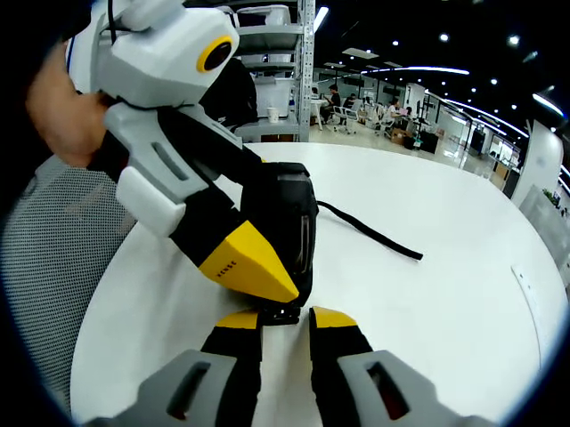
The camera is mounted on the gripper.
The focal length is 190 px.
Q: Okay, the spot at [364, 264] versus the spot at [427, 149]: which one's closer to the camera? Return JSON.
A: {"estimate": "spot at [364, 264]"}
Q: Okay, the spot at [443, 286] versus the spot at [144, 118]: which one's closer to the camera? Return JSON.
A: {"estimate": "spot at [144, 118]"}
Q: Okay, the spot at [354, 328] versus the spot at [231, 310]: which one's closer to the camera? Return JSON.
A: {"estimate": "spot at [354, 328]"}
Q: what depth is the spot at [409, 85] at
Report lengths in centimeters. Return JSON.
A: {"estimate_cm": 380.4}
